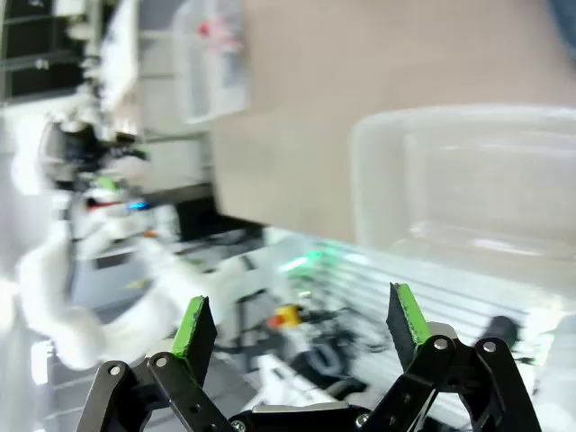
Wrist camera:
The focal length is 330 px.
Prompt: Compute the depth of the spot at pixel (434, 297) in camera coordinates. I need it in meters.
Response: 0.65 meters.

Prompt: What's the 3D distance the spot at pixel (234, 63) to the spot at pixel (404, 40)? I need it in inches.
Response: 19 inches.

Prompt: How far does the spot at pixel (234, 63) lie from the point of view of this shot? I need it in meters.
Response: 0.76 meters.

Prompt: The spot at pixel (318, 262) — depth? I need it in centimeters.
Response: 92 centimeters.

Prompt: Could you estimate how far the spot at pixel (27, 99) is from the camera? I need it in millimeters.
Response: 3132 millimeters.

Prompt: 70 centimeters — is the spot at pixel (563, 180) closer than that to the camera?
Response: Yes.

